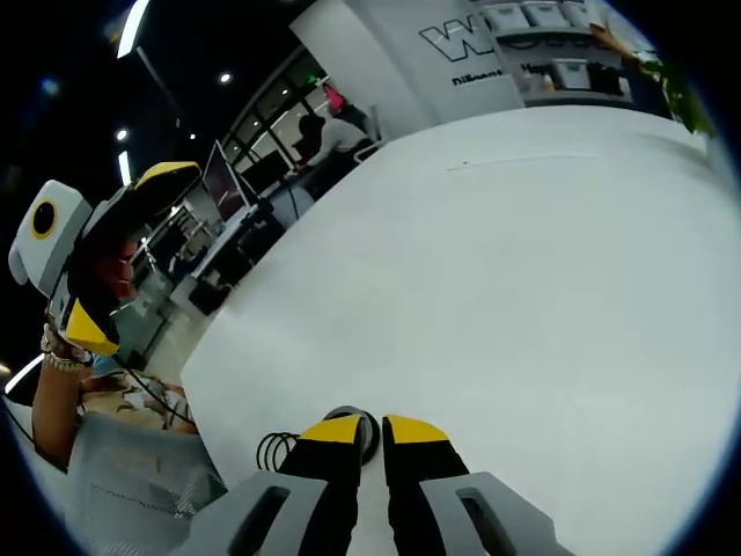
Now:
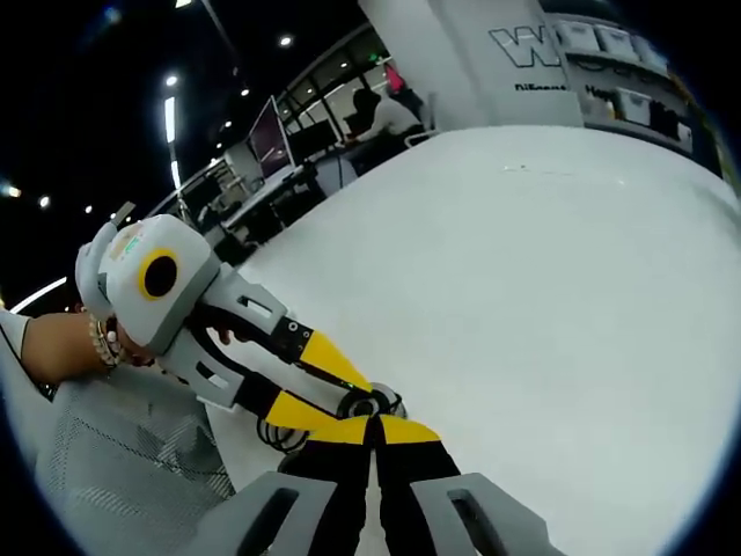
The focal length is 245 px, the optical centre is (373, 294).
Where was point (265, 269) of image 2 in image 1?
[242, 311]
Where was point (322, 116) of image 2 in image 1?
[271, 147]
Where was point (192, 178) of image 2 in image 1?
[156, 230]
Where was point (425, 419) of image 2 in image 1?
hidden
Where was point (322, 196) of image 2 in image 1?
[282, 229]
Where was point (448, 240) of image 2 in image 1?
[408, 248]
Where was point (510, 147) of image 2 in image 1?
[455, 143]
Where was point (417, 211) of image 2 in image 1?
[375, 226]
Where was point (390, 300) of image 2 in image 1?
[363, 317]
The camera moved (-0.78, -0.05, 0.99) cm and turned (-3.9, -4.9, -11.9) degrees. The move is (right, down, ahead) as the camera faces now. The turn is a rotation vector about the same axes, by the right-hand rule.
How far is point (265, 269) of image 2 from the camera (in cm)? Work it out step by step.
Match in image 1: (242, 311)
Lens distortion: too large to triangulate
Depth ~ 42.7 cm
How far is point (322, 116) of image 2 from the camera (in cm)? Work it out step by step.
Match in image 1: (271, 147)
Lens distortion: too large to triangulate
Depth ~ 325.8 cm
